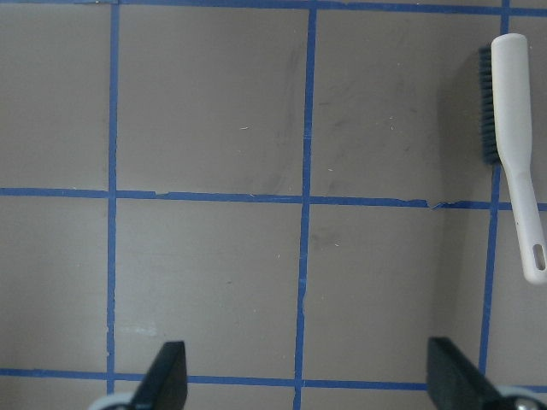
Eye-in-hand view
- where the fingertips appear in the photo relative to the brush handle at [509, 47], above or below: Below.
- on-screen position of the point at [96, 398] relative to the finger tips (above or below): Below.
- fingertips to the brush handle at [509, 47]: 43.4 centimetres.
